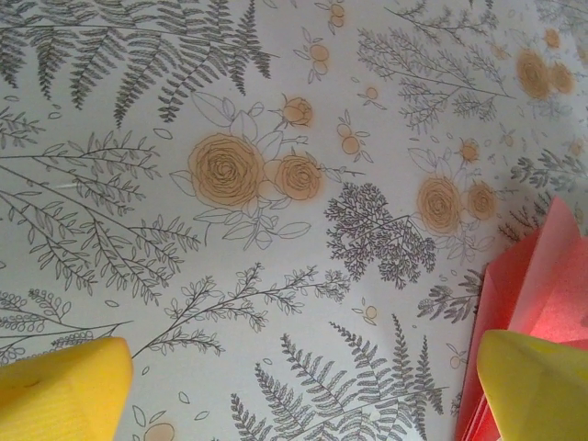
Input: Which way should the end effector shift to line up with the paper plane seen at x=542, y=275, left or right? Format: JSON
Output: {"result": "right"}
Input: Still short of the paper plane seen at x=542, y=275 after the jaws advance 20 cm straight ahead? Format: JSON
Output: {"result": false}
